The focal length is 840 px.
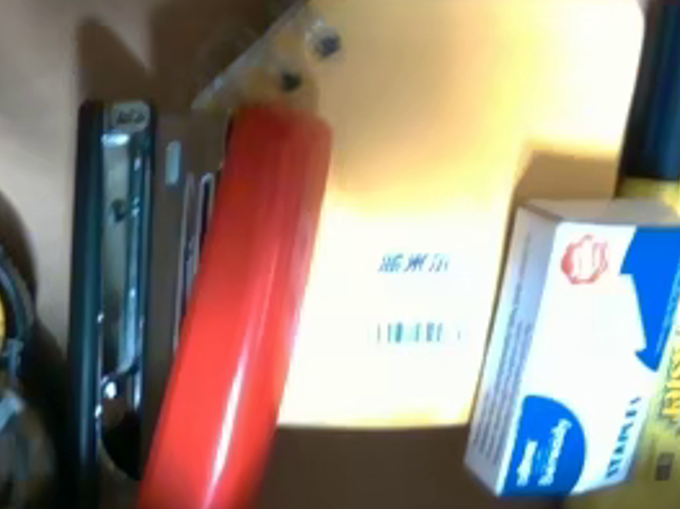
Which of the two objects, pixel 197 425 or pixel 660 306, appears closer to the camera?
pixel 197 425

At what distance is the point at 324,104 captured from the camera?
0.474 feet

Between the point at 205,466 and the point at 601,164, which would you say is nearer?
the point at 205,466

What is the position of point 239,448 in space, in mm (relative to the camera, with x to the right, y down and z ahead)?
(-17, 32, 138)

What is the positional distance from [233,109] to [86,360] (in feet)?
0.167

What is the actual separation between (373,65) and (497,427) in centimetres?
6.9

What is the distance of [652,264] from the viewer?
0.156 meters

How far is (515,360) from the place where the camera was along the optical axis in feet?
0.513

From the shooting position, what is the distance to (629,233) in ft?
0.503

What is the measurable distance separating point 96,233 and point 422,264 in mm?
58

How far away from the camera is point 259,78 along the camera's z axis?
0.465ft

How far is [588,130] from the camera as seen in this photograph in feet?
0.523

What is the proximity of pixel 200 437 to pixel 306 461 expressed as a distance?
0.149 ft

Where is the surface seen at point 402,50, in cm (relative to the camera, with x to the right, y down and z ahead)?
(0.9, -3.3, 14.6)

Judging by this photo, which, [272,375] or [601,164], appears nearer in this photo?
[272,375]

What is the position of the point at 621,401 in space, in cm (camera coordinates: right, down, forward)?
(5.0, 2.7, 16.2)

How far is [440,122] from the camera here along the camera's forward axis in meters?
0.151

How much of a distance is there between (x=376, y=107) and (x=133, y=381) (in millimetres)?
64

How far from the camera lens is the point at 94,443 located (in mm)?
147

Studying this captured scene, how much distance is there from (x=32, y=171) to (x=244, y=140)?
0.046 m

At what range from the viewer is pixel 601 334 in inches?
6.17
